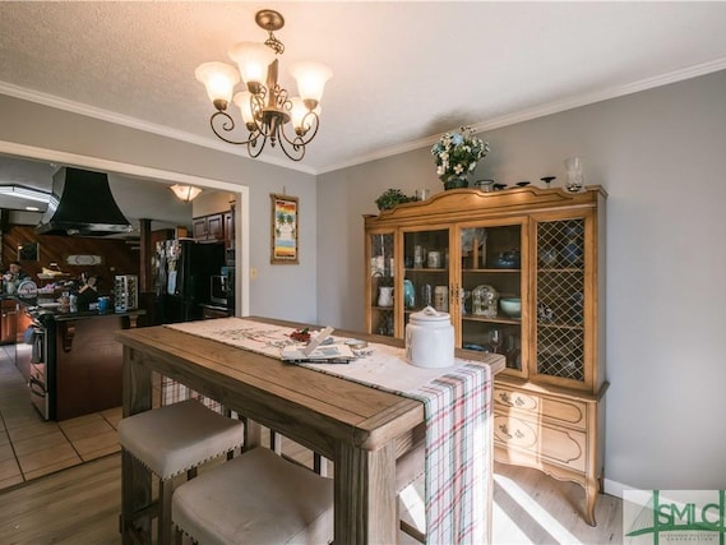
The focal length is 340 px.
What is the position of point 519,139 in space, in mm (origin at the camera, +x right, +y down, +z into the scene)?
(1076, -919, 2445)

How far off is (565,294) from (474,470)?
134 centimetres

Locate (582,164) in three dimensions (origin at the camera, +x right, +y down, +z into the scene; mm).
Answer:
(1287, -641, 2107)

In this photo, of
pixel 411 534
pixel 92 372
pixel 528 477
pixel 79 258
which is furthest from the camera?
pixel 79 258

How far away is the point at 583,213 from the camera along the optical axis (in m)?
1.93

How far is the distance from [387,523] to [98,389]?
3.33 m

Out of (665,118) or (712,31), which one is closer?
(712,31)

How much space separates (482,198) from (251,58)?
5.13ft

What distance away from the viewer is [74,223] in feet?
9.99

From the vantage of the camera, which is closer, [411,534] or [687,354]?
[411,534]

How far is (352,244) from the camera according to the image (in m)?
3.41

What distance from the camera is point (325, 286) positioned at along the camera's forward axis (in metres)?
3.64

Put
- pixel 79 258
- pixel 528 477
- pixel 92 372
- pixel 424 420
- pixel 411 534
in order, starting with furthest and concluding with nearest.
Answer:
pixel 79 258 > pixel 92 372 > pixel 528 477 > pixel 411 534 > pixel 424 420

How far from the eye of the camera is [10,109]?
194cm

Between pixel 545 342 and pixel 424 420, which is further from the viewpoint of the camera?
pixel 545 342

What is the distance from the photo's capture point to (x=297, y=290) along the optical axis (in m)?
3.56

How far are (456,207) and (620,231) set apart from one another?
0.94 meters

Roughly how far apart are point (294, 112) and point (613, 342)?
2194mm

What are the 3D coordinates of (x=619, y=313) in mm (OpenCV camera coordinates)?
(1491, 238, 2098)

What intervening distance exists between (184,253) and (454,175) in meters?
3.47

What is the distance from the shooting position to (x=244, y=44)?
1.24 meters

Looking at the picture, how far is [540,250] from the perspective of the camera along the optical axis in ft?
6.86

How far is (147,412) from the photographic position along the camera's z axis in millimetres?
1476
